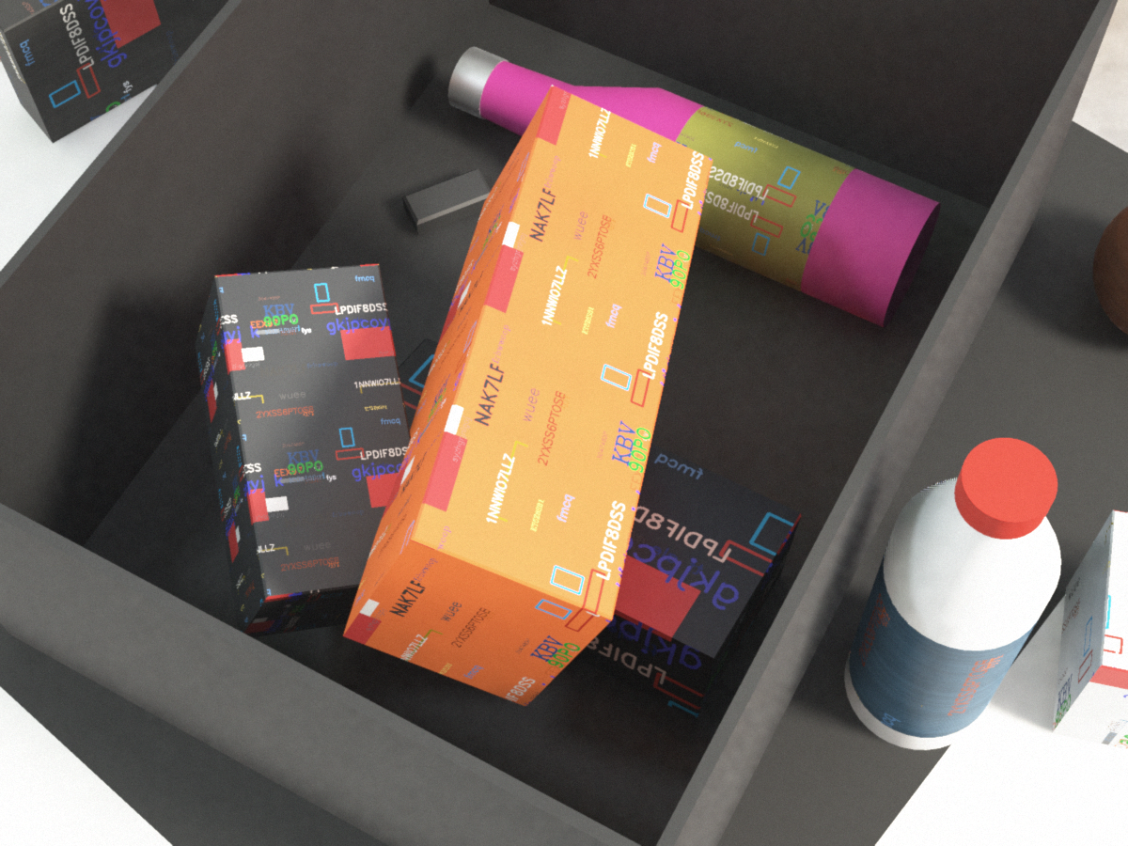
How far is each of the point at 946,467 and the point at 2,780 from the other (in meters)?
0.42

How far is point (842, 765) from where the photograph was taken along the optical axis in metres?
0.68

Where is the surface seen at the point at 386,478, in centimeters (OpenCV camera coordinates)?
(-6.3, 2.0, 60.9)

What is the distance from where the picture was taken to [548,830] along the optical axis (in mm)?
520

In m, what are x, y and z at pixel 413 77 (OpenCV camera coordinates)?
(-0.074, -0.168, 0.833)

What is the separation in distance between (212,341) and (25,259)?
0.07 m

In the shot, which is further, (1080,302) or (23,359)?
(1080,302)

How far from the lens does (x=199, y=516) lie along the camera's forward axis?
0.74 metres

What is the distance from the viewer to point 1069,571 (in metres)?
0.72

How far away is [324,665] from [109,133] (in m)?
0.31

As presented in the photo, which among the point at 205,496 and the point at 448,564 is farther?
the point at 205,496

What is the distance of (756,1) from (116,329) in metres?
0.32

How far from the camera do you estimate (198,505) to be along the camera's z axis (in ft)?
2.43

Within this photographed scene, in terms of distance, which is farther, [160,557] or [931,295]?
[931,295]

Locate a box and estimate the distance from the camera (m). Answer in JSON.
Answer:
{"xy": [300, 436], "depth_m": 0.605}

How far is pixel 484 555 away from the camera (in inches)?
20.67

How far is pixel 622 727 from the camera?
27.15 inches

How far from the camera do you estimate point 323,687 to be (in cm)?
52.3
